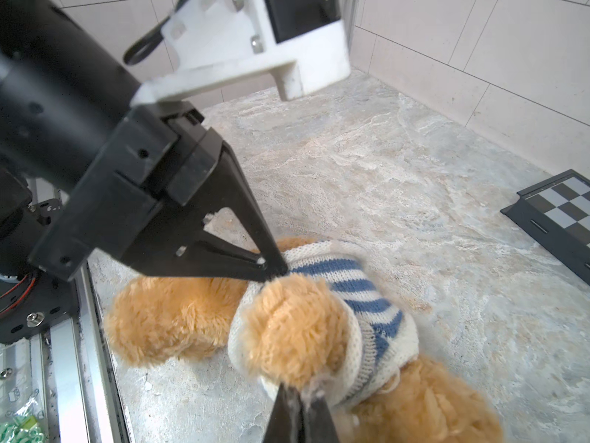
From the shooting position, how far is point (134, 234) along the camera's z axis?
0.305 feet

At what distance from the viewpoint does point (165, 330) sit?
14.3 centimetres

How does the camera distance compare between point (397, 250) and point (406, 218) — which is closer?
point (397, 250)

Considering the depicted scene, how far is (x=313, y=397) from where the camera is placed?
0.236ft

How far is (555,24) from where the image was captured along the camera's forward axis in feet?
1.383

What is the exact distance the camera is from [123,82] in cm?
9.9

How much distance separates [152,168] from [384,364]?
130 mm

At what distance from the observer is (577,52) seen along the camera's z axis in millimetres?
411

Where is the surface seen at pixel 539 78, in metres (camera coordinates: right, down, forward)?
(0.428, -0.232, 0.455)

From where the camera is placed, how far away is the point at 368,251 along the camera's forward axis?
1.129 feet

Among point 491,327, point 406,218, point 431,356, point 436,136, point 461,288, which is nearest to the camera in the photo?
point 431,356

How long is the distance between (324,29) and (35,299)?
38.6 centimetres

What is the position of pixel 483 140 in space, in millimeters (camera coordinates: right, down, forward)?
(382, -150, 516)

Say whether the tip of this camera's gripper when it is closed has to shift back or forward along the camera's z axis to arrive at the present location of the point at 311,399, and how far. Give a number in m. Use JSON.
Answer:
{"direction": "back", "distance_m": 0.020}

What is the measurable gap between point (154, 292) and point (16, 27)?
117mm

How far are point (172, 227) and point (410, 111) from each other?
2.018 ft

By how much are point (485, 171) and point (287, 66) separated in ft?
1.624

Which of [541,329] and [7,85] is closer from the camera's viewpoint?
[7,85]

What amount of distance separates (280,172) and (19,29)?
14.45 inches

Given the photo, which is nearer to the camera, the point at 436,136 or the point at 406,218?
the point at 406,218

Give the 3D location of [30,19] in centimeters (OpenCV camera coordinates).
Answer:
(-8.5, -6.1, 8.4)

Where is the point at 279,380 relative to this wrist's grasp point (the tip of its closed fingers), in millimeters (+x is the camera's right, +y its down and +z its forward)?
(-4, -8, -12)

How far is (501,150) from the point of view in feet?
1.632

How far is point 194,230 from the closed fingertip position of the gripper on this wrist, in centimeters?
7.4

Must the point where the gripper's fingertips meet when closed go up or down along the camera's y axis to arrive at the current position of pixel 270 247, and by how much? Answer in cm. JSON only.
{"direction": "up", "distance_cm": 4.2}

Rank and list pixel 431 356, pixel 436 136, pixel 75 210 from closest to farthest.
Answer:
pixel 75 210 < pixel 431 356 < pixel 436 136

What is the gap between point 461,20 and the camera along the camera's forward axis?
0.520m
